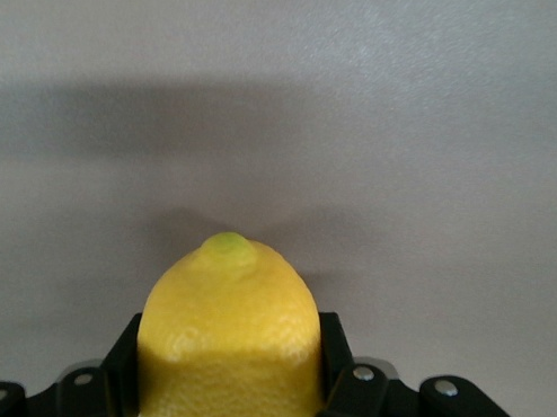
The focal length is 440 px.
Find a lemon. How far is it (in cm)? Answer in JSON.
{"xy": [230, 348], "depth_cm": 12.3}
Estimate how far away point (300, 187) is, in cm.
18.0
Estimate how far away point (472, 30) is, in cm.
16.7
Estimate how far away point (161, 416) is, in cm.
12.4
